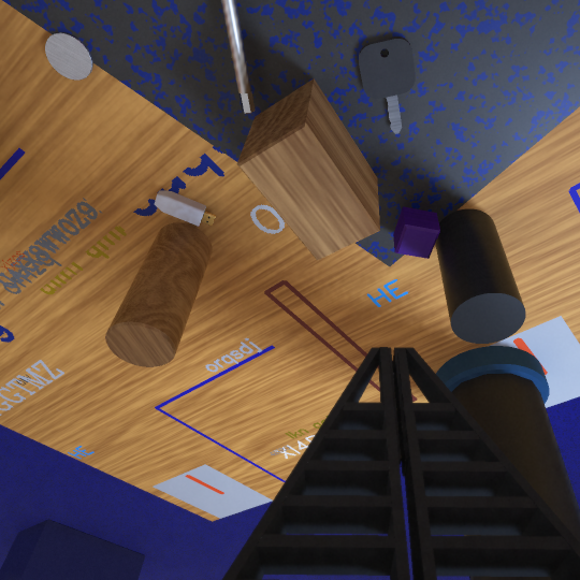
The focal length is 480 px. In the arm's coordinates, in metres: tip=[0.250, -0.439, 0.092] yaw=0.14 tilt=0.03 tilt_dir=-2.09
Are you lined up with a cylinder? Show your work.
Cylinder: pixel (477, 278)
Spot straight below the gripper: (373, 68)
Gap right in the image ≈ 0.055 m
Gap up in the image ≈ -0.082 m
Image right, in the arm's axes = (cos(yaw), sin(yaw)) = (cos(0.14), sin(0.14)) = (0.990, 0.140)
Image up, in the arm's axes = (-sin(yaw), cos(yaw)) = (-0.140, 0.990)
Move = gap right * image right + gap up * image up = 0.055 * (0.990, 0.140) + (-0.082) * (-0.140, 0.990) = (0.066, -0.073) m
New position = tip + move = (0.250, -0.439) + (0.066, -0.073) = (0.316, -0.512) m
Distance to move = sqrt(0.066^2 + (-0.073)^2) = 0.098 m
Lined up (within 0.02 m)? 0.098 >= 0.02, so no
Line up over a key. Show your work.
Key: pixel (388, 73)
Spot straight below the gripper: (373, 68)
Gap right in the image ≈ 0.007 m
Gap up in the image ≈ -0.002 m
Image right, in the arm's axes = (cos(yaw), sin(yaw)) = (cos(0.14), sin(0.14)) = (0.990, 0.140)
Image up, in the arm's axes = (-sin(yaw), cos(yaw)) = (-0.140, 0.990)
Move = gap right * image right + gap up * image up = 0.007 * (0.990, 0.140) + (-0.002) * (-0.140, 0.990) = (0.007, -0.001) m
New position = tip + move = (0.250, -0.439) + (0.007, -0.001) = (0.257, -0.440) m
Distance to move = sqrt(0.007^2 + (-0.001)^2) = 0.007 m
Lined up already (within 0.02 m)? 0.007 < 0.02, so yes
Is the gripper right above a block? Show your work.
Block: pixel (312, 172)
Spot straight below the gripper: (373, 68)
Gap right in the image ≈ -0.027 m
Gap up in the image ≈ -0.028 m
Image right, in the arm's axes = (cos(yaw), sin(yaw)) = (cos(0.14), sin(0.14)) = (0.990, 0.140)
Image up, in the arm's axes = (-sin(yaw), cos(yaw)) = (-0.140, 0.990)
Move = gap right * image right + gap up * image up = -0.027 * (0.990, 0.140) + (-0.028) * (-0.140, 0.990) = (-0.023, -0.032) m
New position = tip + move = (0.250, -0.439) + (-0.023, -0.032) = (0.227, -0.471) m
Distance to move = sqrt((-0.023)^2 + (-0.032)^2) = 0.039 m
Lined up (within 0.02 m)? 0.039 >= 0.02, so no
